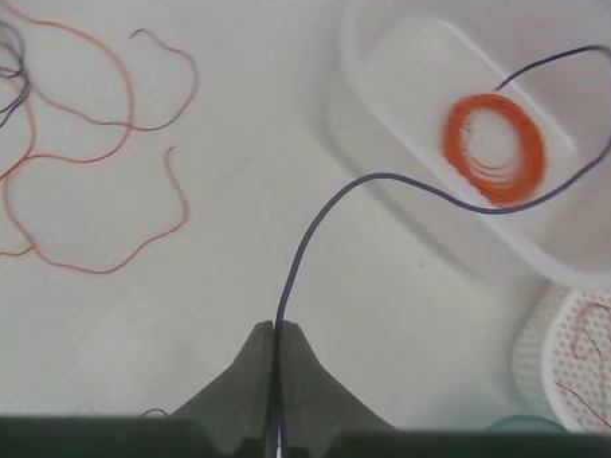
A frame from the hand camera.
[request] Range to the spot at <369, 359> in millimeters?
[reply] I'd say 532 mm.
[request] Find the depth of the spot at <167, 290>. Use millimeters.
[reply] Looks like 498 mm.
[request] Depth to the spot at <461, 376>, please. Use millimeters.
[reply] Its depth is about 552 mm.
[request] the camera and the spot at <308, 370> less than 60 mm apart?
[reply] nope
[request] depth of the spot at <181, 259>
Use millimeters.
[reply] The camera is 509 mm from the spot at <181, 259>.
[request] depth from camera for the spot at <26, 171>
Use millimeters.
[reply] It's 491 mm away.
